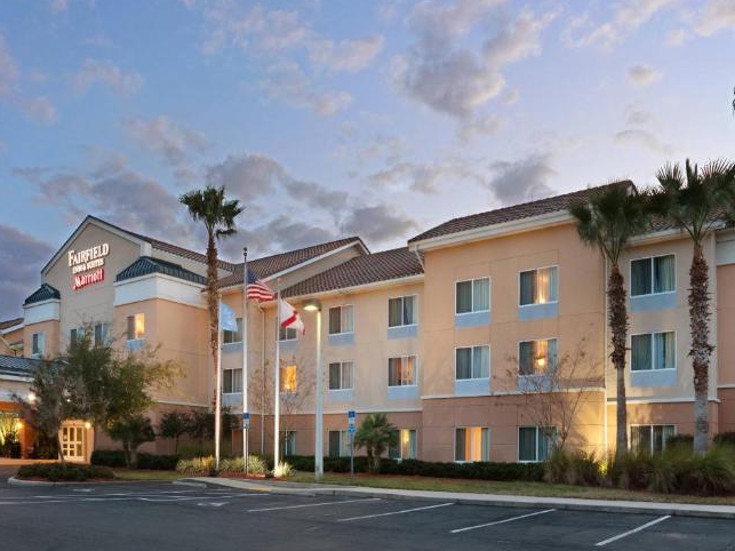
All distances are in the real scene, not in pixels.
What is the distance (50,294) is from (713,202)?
38.4 meters

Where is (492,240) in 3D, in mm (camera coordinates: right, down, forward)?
(5249, -1468, 35872)

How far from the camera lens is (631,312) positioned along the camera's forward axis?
107ft

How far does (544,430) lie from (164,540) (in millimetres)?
20759

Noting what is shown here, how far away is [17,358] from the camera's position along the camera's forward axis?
48.6 meters

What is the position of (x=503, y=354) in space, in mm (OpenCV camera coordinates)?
(5581, 3275, 34957)

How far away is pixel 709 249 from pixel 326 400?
1919 cm

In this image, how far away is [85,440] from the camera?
45.4 metres

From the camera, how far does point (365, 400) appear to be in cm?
4029

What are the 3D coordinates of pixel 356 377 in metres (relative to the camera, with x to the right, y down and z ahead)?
(-0.57, 4.96, 40.86)

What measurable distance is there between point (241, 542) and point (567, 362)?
2035 cm

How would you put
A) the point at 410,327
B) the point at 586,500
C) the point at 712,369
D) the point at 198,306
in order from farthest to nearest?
the point at 198,306
the point at 410,327
the point at 712,369
the point at 586,500

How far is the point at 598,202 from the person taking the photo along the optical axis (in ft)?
96.6

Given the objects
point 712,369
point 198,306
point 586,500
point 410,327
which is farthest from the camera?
point 198,306

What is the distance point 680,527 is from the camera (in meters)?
18.1

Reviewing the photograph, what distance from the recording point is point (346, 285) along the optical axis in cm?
4096

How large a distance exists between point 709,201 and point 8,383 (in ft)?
119

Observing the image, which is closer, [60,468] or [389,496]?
[389,496]

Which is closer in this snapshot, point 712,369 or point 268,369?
point 712,369

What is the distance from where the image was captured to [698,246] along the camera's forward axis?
92.4ft

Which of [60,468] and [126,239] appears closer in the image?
[60,468]

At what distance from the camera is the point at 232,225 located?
38.5 metres

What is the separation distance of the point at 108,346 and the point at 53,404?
3.79 metres
